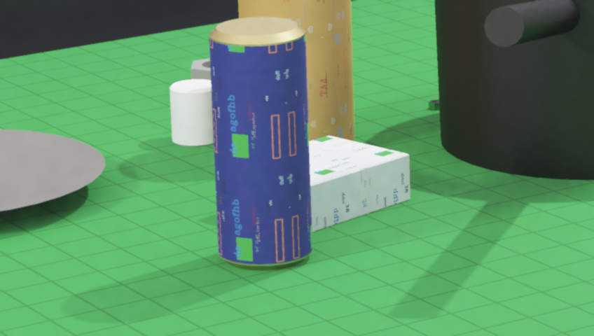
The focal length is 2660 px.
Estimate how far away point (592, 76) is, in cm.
160.5
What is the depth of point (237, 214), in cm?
146.8
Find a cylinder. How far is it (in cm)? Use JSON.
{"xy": [191, 113], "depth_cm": 171.9}
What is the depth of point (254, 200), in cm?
146.2
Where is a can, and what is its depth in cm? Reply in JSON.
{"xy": [261, 143], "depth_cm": 145.2}
